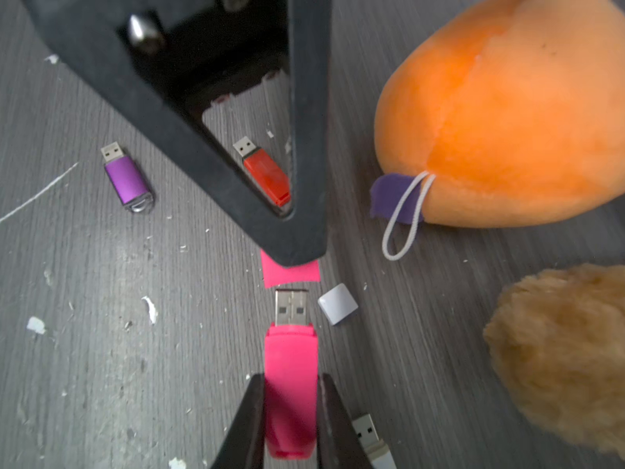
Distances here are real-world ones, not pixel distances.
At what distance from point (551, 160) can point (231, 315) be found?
0.160m

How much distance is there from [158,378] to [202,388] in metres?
0.024

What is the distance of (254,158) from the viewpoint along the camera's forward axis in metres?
0.175

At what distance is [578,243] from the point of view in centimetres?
19.3

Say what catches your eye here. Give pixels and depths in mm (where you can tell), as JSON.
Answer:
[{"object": "red drive", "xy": [265, 174]}, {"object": "white cap", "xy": [337, 309], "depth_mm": 150}, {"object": "pink USB drive", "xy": [290, 366], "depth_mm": 85}, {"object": "purple drive", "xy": [128, 180], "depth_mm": 160}, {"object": "pink cap", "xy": [288, 274], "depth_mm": 82}, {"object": "orange plush", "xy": [517, 118], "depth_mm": 107}]

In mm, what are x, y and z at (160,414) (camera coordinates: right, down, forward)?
(-78, 86, 128)

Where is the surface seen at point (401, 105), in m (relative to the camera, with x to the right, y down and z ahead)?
(0.044, -0.060, 0.135)

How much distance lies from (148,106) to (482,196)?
130 mm

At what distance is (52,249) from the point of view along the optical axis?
0.483 feet

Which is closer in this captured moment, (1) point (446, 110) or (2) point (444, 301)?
(1) point (446, 110)

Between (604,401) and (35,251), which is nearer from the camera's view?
(604,401)

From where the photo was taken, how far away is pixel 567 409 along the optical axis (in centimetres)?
9.8

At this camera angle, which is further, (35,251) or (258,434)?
(35,251)

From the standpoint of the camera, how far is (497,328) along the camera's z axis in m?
0.131

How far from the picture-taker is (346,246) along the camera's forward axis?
0.560ft

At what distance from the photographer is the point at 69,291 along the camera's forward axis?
0.141 metres

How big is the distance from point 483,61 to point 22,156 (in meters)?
0.271

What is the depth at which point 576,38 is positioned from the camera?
107 mm
